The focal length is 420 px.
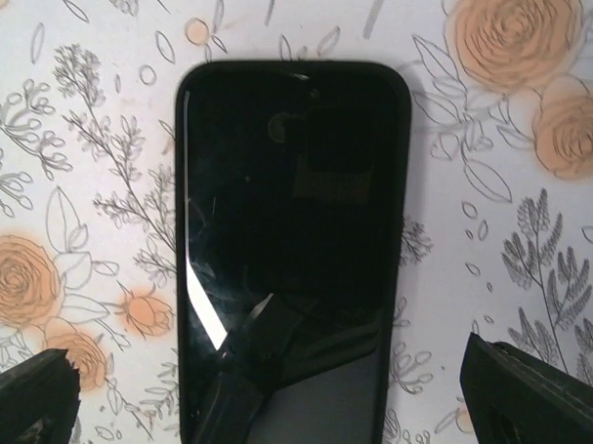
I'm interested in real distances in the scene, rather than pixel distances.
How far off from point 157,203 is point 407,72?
0.098m

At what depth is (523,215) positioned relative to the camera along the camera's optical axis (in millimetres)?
148

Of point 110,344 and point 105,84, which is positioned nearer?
point 105,84

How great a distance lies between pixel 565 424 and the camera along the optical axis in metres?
0.069

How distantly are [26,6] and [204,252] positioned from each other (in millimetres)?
107

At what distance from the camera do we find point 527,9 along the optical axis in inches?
5.31

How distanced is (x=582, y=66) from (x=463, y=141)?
4.2 cm

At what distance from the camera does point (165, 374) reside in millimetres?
166

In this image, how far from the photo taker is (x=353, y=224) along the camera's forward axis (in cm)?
14.7

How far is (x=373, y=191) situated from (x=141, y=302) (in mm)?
98

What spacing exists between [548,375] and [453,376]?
90mm

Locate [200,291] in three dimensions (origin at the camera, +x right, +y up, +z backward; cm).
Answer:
(-3.6, -2.6, -15.5)

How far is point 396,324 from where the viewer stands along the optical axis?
6.20 inches

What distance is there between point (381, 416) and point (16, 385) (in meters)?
0.132

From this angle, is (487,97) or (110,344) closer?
(487,97)

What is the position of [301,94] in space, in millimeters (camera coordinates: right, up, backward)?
(1, 42, -139)

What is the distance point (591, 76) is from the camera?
0.453ft

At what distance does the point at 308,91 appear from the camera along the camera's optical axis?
0.139 metres

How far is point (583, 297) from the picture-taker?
0.501 feet

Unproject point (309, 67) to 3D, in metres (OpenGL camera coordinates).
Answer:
(0.004, 0.051, -0.138)

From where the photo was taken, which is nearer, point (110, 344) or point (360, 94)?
point (360, 94)
